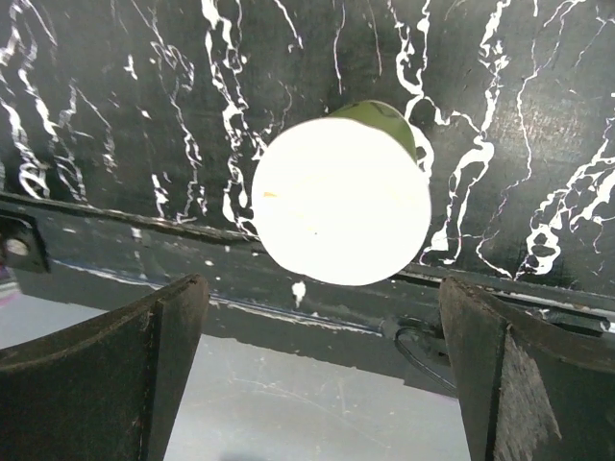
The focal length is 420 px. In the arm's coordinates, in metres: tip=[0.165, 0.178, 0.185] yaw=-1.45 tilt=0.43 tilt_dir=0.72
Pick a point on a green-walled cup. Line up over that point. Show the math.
Green-walled cup: pixel (342, 202)
Where the gripper would land: (353, 215)
Offset right in the image ≈ -0.005 m
Offset up in the image ≈ 0.006 m
Image right, in the arm's axes = (cos(yaw), sin(yaw)) = (cos(-1.45), sin(-1.45)) = (0.121, -0.993)
Image up, in the arm's axes = (-sin(yaw), cos(yaw)) = (0.993, 0.121)
Move = offset right · image right + offset up · image up = -0.005 · (0.121, -0.993) + 0.006 · (0.993, 0.121) = (0.005, 0.006) m
Goal = tip + move = (0.165, 0.178) + (0.005, 0.006) = (0.170, 0.184) m
Distance to move = √(0.005² + 0.006²) = 0.008 m
Lined up to begin with (within 0.02 m)? 0.008 < 0.02, so yes
